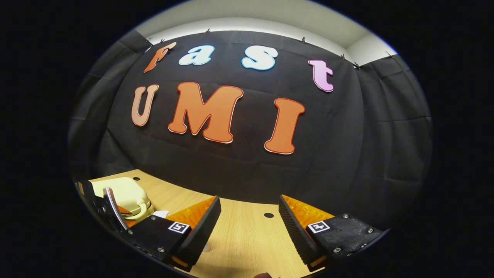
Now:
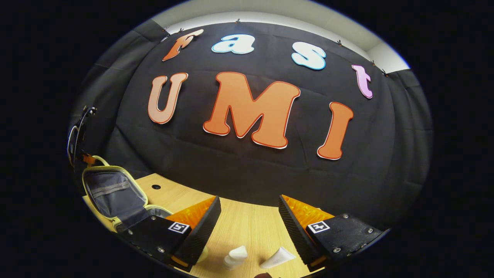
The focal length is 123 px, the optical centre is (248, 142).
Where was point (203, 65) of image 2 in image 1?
[171, 76]
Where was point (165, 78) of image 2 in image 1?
[144, 88]
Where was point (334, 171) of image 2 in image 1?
[290, 165]
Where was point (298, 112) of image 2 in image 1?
[242, 110]
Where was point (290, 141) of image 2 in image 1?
[236, 136]
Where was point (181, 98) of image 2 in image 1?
[154, 105]
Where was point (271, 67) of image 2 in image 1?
[221, 74]
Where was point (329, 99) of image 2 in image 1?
[275, 96]
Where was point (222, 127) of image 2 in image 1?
[181, 126]
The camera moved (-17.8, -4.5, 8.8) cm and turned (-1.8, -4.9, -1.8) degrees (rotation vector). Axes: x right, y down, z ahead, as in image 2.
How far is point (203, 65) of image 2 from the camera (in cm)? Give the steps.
Same point in image 1: (171, 76)
Lens distortion: too large to triangulate
Estimated depth ≈ 45.6 cm
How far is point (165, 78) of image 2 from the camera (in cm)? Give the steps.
Same point in image 1: (144, 88)
Lens distortion: too large to triangulate
Estimated depth ≈ 46.7 cm
